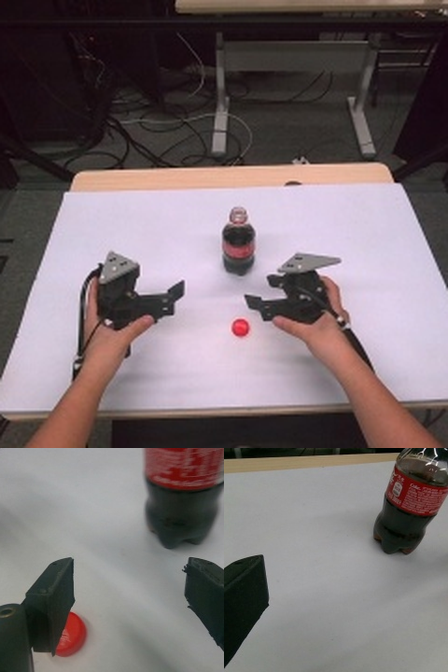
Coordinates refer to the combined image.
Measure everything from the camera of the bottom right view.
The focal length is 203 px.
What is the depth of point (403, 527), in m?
0.23
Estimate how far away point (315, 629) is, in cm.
17.5
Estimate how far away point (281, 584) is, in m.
0.20
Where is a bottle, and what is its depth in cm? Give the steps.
Location: (408, 508)
Endpoints: (387, 489), (440, 507)
Size in the image = √((440 − 387)² + (507 − 489)²) = 56 px
True size ≈ 6.0 cm
Distance = focal length × true size / size in the image = 203 × 6.0 / 56 = 21.8 cm
